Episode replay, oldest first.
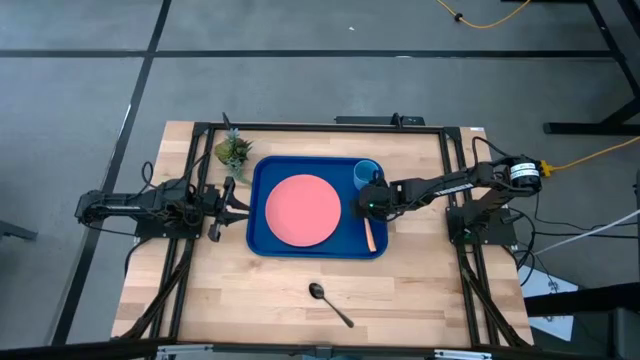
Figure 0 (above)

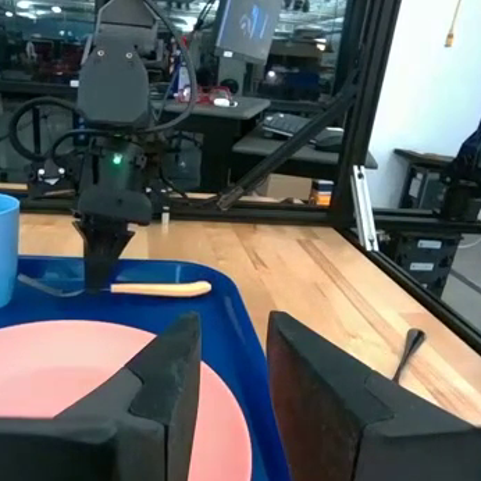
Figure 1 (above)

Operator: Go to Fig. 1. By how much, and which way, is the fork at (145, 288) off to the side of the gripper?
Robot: 6.1 centimeters left
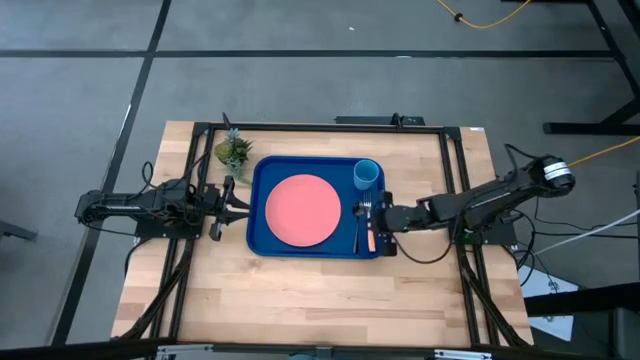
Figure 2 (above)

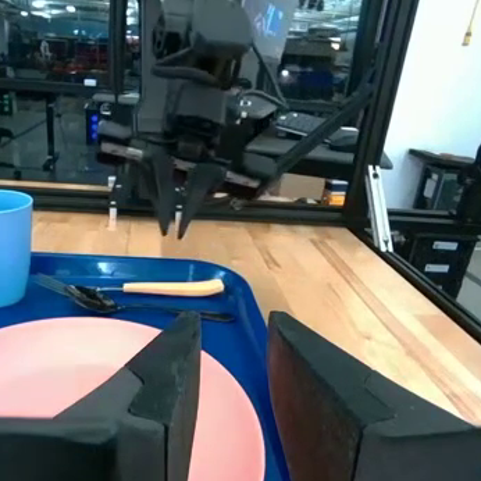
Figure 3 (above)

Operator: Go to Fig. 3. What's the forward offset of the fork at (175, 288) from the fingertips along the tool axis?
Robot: 36.0 centimeters
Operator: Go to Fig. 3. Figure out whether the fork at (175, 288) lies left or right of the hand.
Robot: left
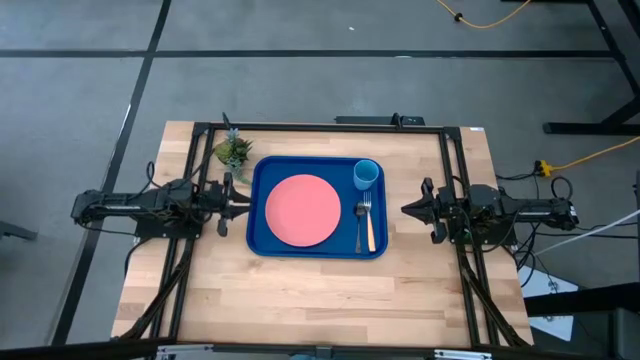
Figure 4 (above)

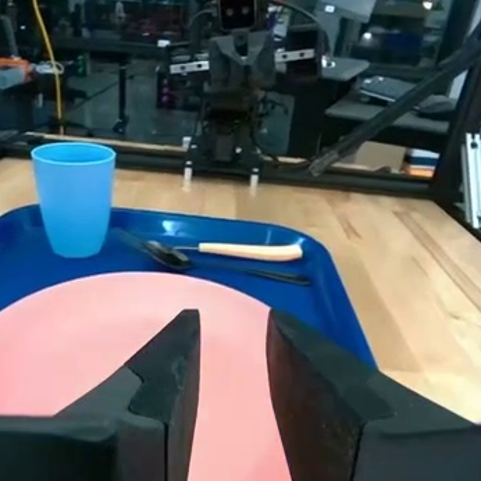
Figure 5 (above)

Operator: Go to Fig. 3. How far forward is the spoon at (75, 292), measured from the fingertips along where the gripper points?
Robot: 32.9 centimeters
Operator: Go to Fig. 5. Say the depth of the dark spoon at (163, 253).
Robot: 46.9 centimeters
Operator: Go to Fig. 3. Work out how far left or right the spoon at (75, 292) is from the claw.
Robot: 13.1 centimeters left
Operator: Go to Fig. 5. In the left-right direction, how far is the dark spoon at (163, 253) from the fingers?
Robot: 3.9 centimeters left
